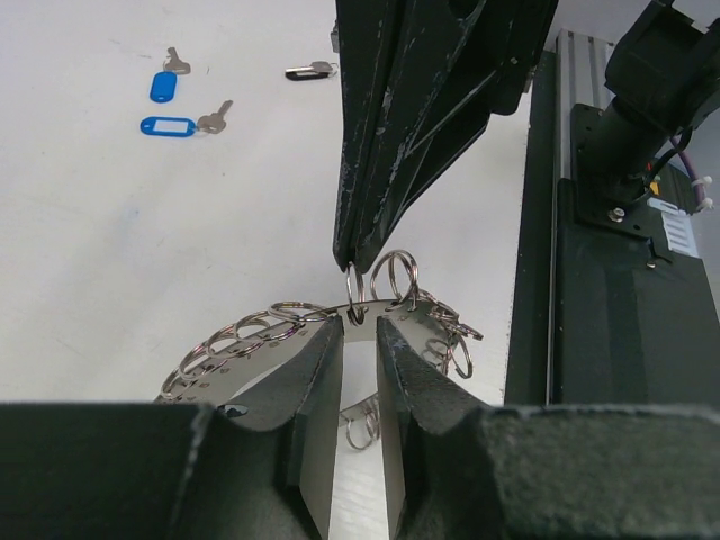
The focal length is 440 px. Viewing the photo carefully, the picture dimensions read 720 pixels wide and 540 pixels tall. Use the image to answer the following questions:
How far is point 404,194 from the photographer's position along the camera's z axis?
0.453 ft

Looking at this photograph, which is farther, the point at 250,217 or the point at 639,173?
the point at 639,173

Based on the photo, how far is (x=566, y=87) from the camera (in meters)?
0.539

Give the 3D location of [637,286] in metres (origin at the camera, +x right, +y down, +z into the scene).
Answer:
(0.227, 0.008, 0.361)

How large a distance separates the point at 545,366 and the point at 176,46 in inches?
19.15

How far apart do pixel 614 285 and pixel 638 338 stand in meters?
0.049

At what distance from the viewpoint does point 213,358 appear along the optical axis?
166mm

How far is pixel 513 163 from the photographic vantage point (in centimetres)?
43.8

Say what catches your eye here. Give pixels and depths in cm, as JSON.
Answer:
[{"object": "black-headed key", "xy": [307, 73], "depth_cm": 47.7}]

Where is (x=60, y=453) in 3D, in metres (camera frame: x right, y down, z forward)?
(-0.022, 0.013, 0.032)

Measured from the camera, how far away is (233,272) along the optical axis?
319 millimetres

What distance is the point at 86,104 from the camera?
40.2cm

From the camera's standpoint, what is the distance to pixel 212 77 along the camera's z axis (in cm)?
45.3

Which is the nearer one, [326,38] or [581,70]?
[326,38]

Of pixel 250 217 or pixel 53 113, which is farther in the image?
pixel 53 113

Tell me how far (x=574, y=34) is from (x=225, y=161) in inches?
21.65

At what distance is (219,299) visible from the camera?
0.999 ft

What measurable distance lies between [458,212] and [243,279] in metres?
0.193
